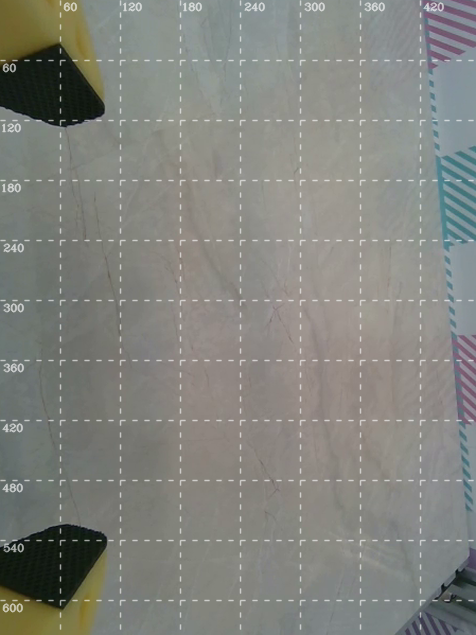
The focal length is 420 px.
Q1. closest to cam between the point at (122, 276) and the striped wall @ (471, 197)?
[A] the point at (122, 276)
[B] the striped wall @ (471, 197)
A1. A

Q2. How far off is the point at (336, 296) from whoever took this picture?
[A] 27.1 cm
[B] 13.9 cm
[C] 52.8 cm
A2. A

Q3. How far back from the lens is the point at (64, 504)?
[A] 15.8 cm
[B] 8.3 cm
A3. A

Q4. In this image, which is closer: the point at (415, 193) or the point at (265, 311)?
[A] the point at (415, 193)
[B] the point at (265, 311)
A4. B

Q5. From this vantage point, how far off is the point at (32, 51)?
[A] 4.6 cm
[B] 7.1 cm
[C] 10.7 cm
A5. B

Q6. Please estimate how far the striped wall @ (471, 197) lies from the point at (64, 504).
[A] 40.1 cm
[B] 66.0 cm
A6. A

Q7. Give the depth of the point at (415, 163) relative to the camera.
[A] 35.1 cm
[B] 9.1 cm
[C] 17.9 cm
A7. A

